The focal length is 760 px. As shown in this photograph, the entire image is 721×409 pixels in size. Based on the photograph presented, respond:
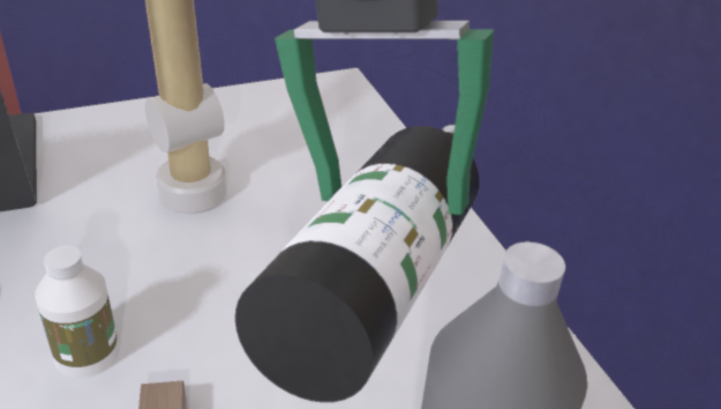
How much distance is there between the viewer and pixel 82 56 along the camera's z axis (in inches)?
106.75

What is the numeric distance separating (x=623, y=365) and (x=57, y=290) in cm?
136.5

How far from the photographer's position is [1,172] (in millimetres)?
829

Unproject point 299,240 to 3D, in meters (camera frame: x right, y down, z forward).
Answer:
(-0.037, 0.022, 0.455)

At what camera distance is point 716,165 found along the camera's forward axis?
2340 millimetres

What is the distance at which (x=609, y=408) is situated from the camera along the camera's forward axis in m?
0.696

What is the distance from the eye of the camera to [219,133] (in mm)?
864

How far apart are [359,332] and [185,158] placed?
19.91 inches

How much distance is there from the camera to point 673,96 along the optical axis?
8.793ft

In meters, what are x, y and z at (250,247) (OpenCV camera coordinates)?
(-0.123, 0.049, 0.848)

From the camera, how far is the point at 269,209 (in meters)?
0.904

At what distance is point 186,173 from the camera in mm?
873

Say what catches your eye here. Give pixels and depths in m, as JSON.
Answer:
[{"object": "bottle", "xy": [502, 387], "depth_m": 0.388}]
